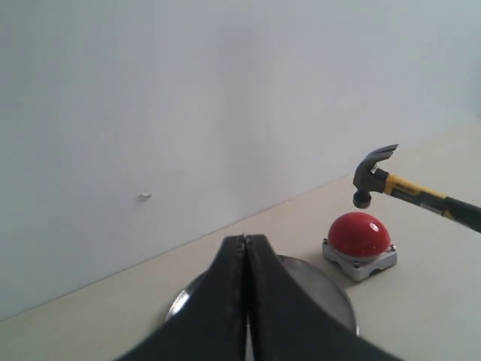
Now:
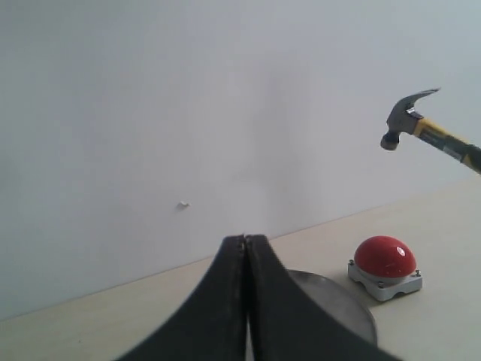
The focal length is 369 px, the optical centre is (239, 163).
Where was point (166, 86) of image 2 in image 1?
[109, 67]
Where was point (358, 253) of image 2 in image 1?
[331, 231]
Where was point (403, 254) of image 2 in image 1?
[376, 230]
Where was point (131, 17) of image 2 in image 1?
out of view
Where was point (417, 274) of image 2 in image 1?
[392, 249]
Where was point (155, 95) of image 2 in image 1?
[98, 79]
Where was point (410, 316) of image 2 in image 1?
[387, 293]
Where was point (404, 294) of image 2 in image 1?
[380, 271]
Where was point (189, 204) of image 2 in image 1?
[151, 195]
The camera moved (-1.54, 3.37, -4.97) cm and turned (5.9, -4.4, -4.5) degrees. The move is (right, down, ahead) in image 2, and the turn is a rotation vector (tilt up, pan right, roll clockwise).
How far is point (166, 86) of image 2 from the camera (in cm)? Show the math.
Match in image 1: (109, 67)
Lens distortion: small
Without the rotation = (109, 67) rotated by (-5.9, 4.4, 4.5) degrees = (149, 100)
Parallax in x = 149 - 166 = -17 px
Pixels from centre = 149 - 239 = -90 px
Depth = (focal length * move right - pixels from centre * move ahead) / parallax = (369 * (-1.54) - (-90) * (-4.97)) / (-17) = (-568.26 - 447.3) / (-17) = -1015.56 / (-17) = 59.7 cm
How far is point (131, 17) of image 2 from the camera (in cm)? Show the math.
Match in image 1: out of view, so can't triangulate
Depth by eye ~ 55.9 cm
